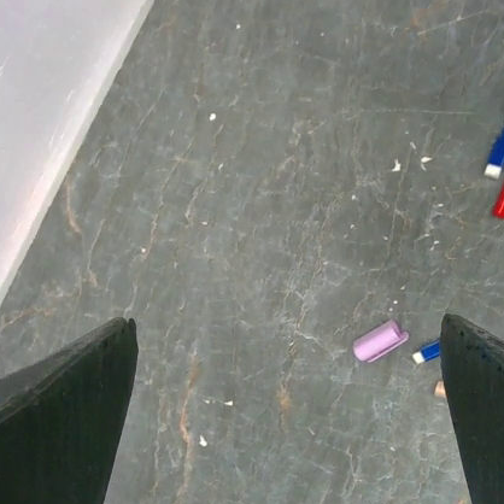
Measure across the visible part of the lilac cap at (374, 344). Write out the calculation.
Real size: about 4.3 cm
Endpoints: (355, 356), (400, 329)
Size in pixels = sqrt((400 - 355)^2 + (356 - 329)^2) = 52 px
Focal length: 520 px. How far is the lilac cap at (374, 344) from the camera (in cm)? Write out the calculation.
Depth = focal length * real size / size in pixels = 520 * 4.3 / 52 = 43.0 cm
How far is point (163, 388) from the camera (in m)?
0.524
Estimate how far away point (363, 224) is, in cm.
46.2
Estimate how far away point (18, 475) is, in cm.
8.5
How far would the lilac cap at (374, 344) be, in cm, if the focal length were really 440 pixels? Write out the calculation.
Depth = focal length * real size / size in pixels = 440 * 4.3 / 52 = 36.4 cm
